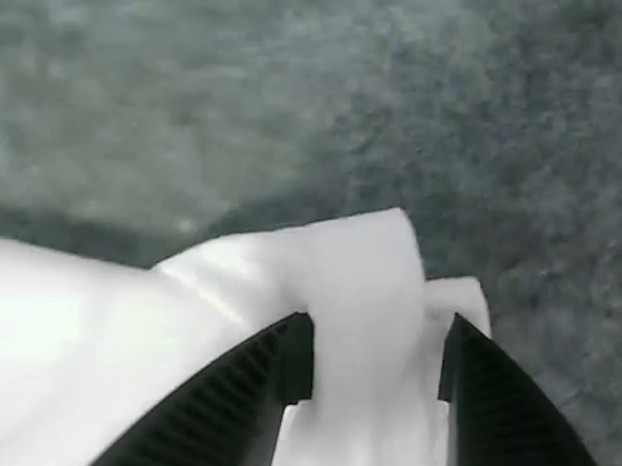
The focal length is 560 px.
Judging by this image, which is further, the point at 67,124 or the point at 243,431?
the point at 67,124

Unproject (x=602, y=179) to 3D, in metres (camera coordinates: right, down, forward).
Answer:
(0.064, -0.012, 0.121)

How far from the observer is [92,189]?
0.128m

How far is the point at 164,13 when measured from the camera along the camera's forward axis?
120 millimetres

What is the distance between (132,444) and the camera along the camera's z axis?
89mm

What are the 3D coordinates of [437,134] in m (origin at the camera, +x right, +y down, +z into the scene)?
(0.027, -0.021, 0.121)

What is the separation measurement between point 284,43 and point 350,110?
0.020 m

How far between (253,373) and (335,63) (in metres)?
0.066

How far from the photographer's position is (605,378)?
0.424 feet

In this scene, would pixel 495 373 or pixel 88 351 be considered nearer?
pixel 495 373

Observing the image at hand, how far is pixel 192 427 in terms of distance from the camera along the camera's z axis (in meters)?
0.094

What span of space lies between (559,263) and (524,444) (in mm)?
51

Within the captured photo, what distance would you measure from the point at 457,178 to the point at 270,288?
0.156 feet

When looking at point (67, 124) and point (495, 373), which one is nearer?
point (495, 373)

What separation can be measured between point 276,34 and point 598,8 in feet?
0.220

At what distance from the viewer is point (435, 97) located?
0.120 meters

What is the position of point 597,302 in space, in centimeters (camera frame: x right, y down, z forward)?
(6.6, 1.6, 12.6)

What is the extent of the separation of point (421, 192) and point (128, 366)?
7.5cm

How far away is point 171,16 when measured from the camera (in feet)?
0.393

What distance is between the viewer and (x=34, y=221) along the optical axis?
130mm

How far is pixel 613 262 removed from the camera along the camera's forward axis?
12.4 cm
